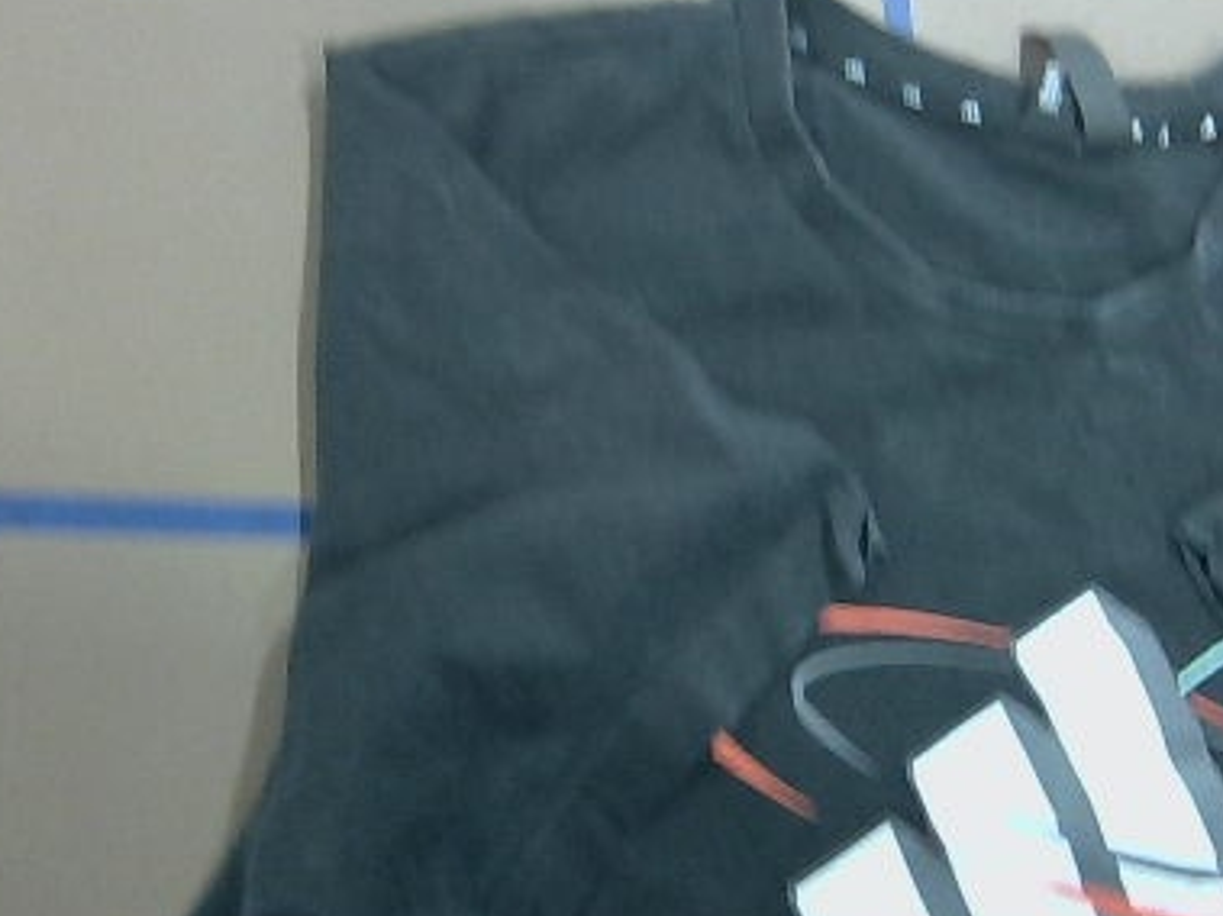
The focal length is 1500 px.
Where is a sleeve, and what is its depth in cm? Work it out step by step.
Location: (576, 549)
Opposite edges: (316, 526), (861, 585)
Apparent span = sqrt((861 - 316)^2 + (585 - 526)^2) = 548 px
Actual span ≈ 15.5 cm
Distance from the camera = focal length * actual span / apparent span = 1500 * 15.5 / 548 = 42.4 cm
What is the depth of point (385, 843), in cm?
37.4
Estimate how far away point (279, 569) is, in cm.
39.6
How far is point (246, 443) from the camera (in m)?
0.402
